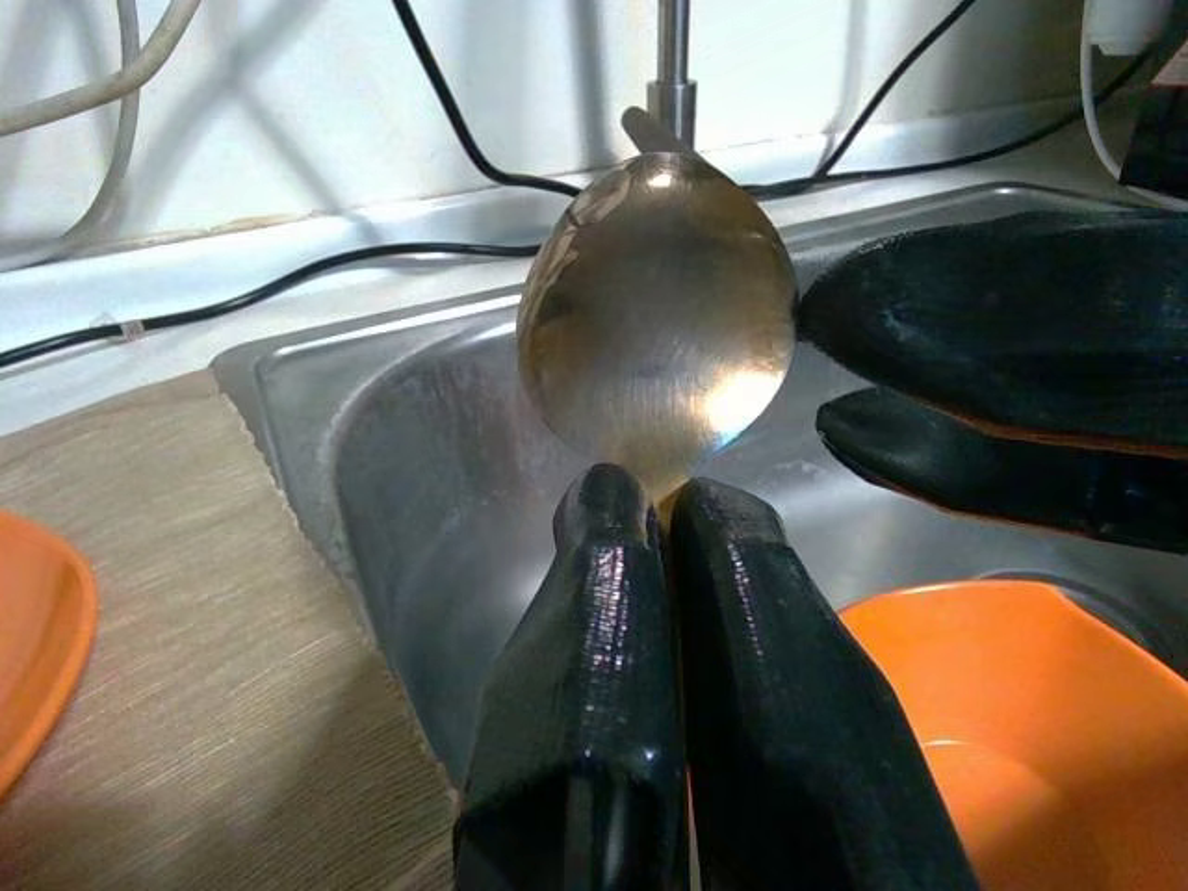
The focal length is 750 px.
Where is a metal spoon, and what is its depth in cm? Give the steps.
Pixel: (652, 335)
Endpoints: (576, 448), (740, 190)
Size in the image = sqrt((740 - 576)**2 + (448 - 190)**2) = 306 px
Real size ~ 5.1 cm
Distance from the camera = focal length * real size / size in the image = 750 * 5.1 / 306 = 12.5 cm
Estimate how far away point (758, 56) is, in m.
0.500
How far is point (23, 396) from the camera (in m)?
0.336
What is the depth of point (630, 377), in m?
0.116
